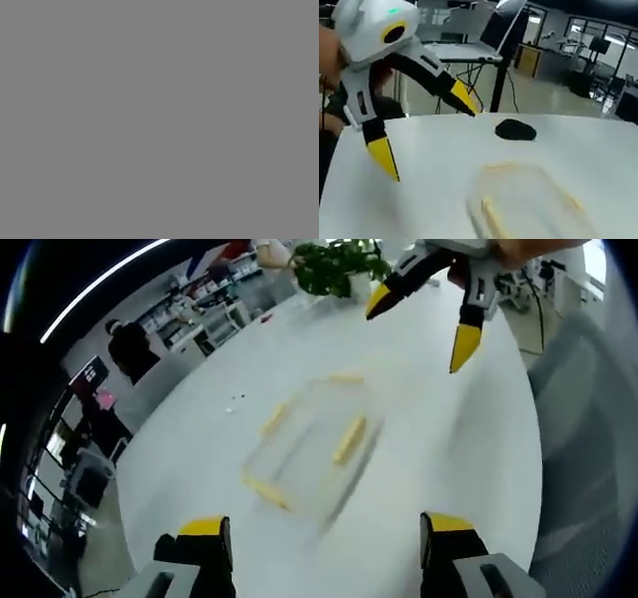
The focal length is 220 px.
The distance from the camera to the container at (x=534, y=222) is 0.29 m.
The spot at (x=496, y=143) lies at roughly 0.50 m from the camera.
From the viewpoint of this photo, the tabletop at (x=393, y=226) is 0.26 m away.
The spot at (x=556, y=72) lies at roughly 4.92 m from the camera.
In camera coordinates, the spot at (x=523, y=100) has a depth of 3.33 m.
Of the spot at (x=509, y=99) and the spot at (x=351, y=172), the one with the larger depth is the spot at (x=509, y=99).
The range from the camera to the spot at (x=563, y=8) is 5.31 m.
